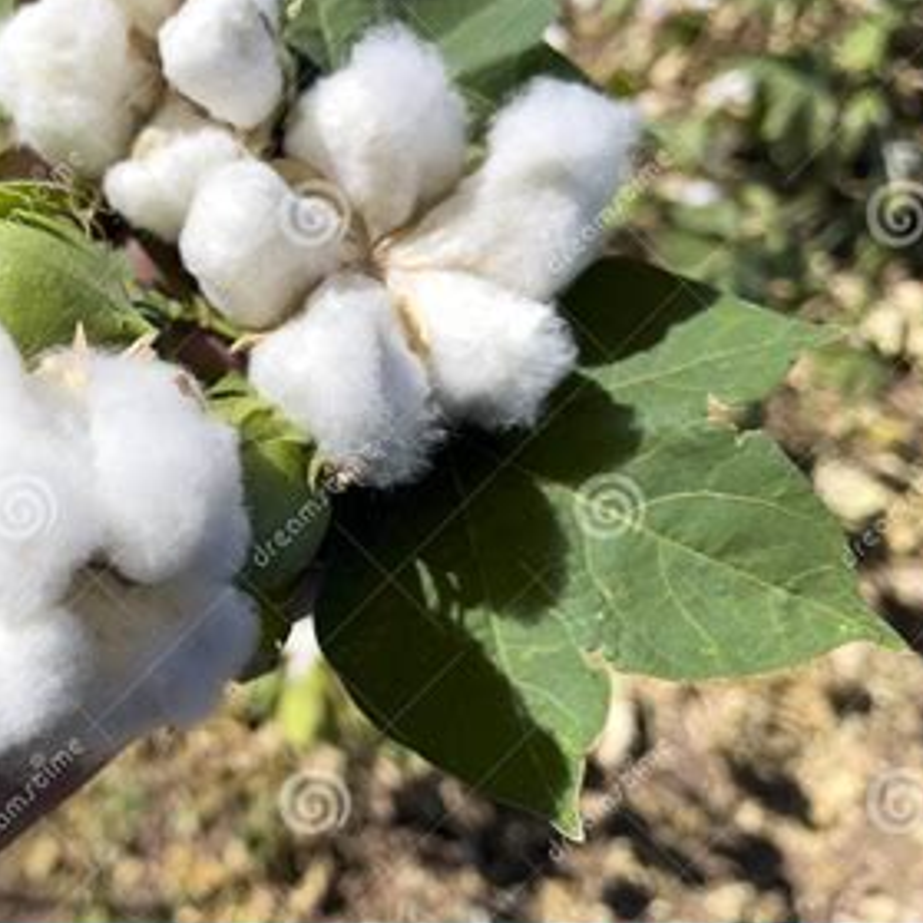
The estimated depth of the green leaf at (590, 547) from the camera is 18 inches.
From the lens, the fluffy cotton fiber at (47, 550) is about 16 inches away.
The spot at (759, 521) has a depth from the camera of 18 inches.
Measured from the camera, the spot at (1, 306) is 17 inches away.
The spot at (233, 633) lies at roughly 17 inches from the camera.
